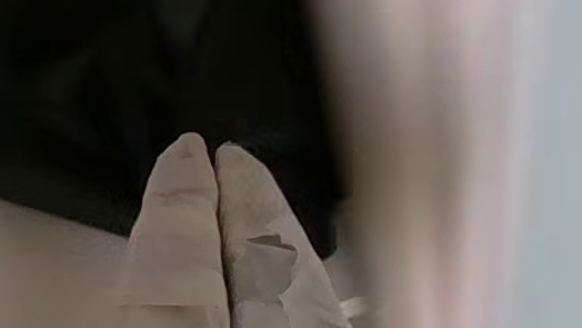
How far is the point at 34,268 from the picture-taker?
0.406 metres

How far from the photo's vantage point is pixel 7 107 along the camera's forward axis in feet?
1.285

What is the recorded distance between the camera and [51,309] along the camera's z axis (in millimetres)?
389

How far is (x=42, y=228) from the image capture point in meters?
0.421
